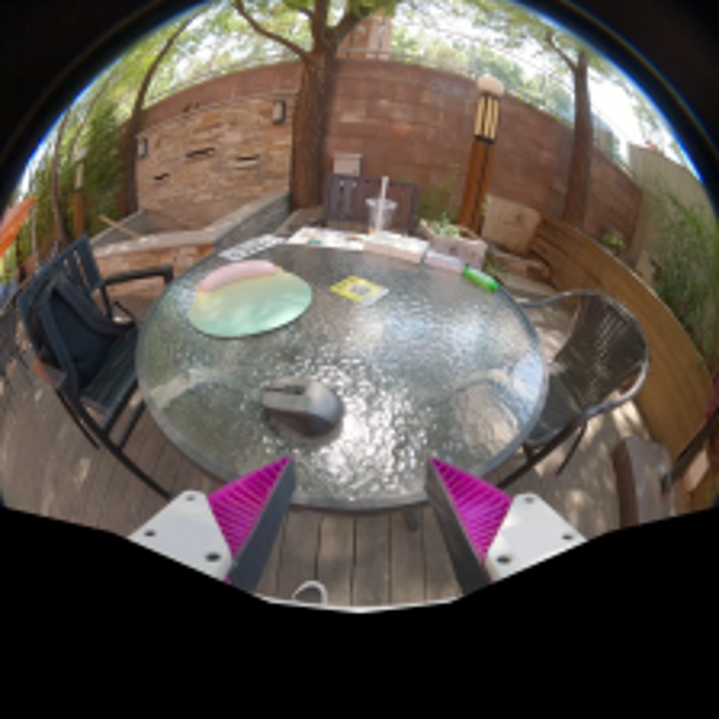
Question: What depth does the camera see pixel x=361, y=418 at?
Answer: I'd say 310 mm.

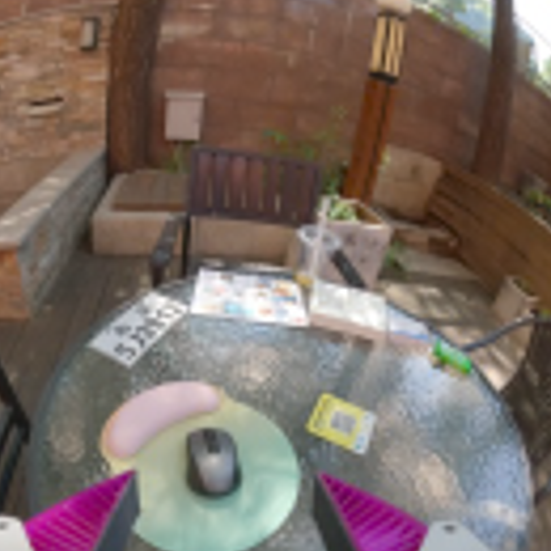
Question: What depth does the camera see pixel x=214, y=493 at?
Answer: I'd say 339 mm.

